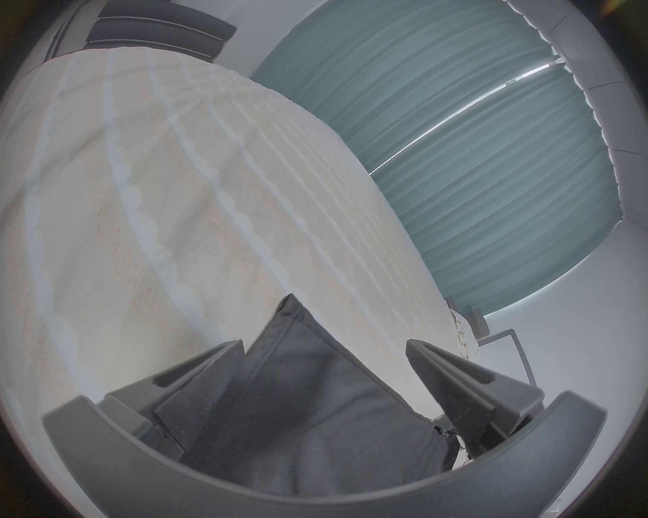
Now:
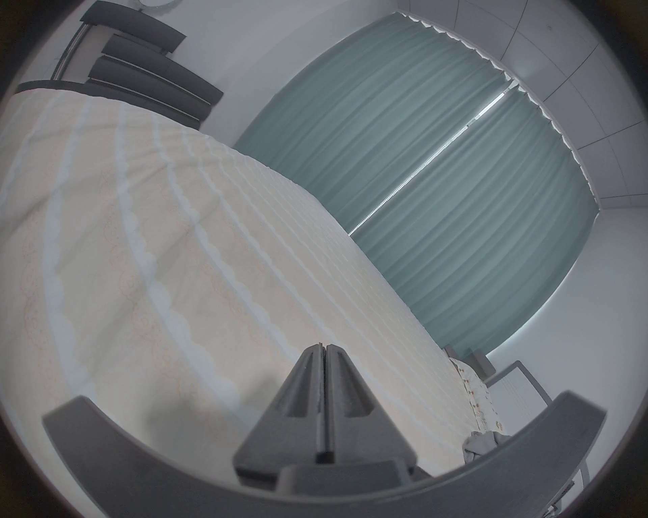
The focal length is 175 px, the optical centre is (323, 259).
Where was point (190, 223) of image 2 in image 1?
[238, 147]
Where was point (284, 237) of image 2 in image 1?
[313, 166]
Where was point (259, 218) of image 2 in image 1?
[291, 147]
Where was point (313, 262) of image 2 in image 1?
[338, 191]
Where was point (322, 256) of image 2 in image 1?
[346, 188]
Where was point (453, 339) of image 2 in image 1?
[456, 292]
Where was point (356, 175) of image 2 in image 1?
[381, 114]
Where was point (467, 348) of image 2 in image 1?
[468, 304]
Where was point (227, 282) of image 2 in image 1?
[274, 195]
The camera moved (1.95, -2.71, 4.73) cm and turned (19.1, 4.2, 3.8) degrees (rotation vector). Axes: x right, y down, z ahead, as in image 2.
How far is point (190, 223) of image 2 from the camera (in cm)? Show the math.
In image 1: (238, 147)
Lens distortion: too large to triangulate
Depth by eye ~ 17.0 cm
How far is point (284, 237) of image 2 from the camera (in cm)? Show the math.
In image 1: (313, 166)
Lens distortion: too large to triangulate
Depth by eye ~ 34.1 cm
